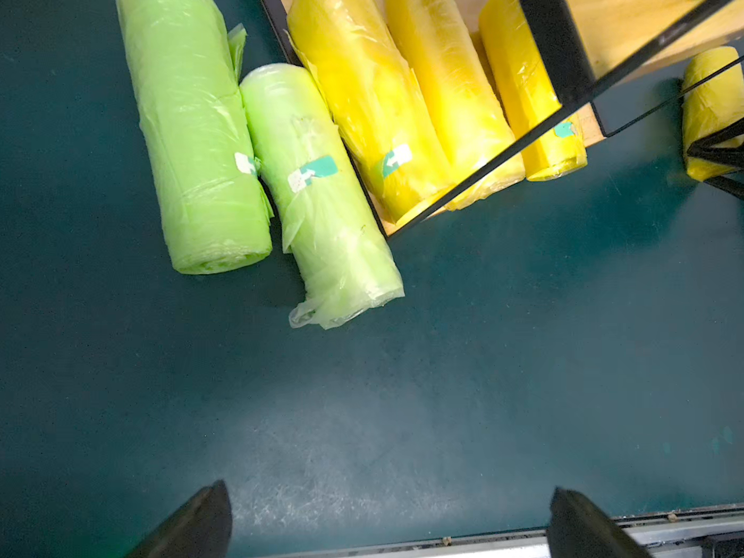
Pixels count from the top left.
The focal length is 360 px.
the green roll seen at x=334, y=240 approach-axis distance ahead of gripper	0.13 meters
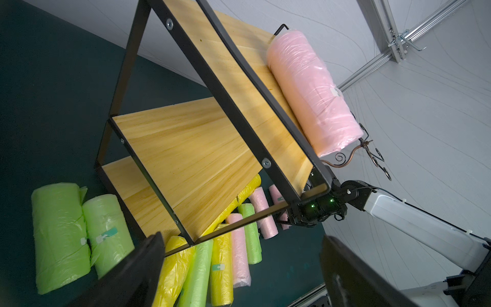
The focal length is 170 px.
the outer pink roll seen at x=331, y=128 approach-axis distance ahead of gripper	0.09 meters
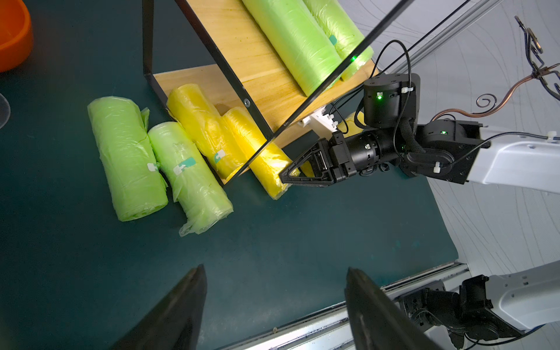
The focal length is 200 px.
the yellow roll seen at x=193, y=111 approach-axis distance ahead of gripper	0.21 meters
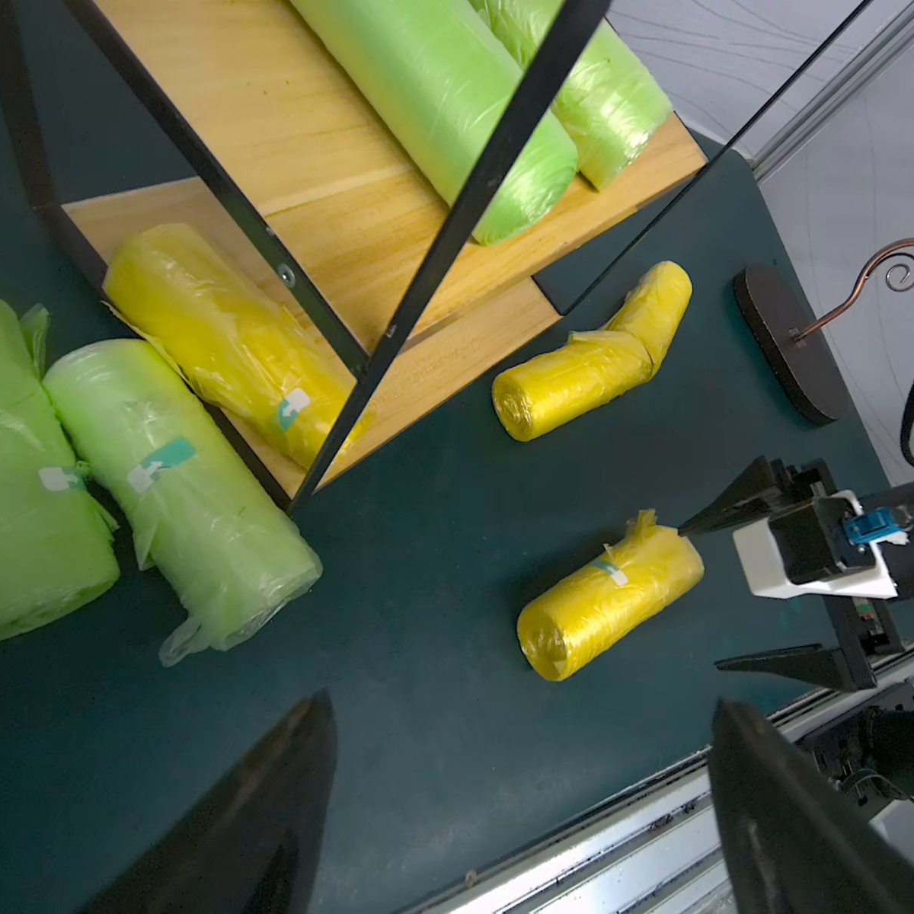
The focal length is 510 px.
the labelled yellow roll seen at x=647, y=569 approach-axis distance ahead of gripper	0.21 meters
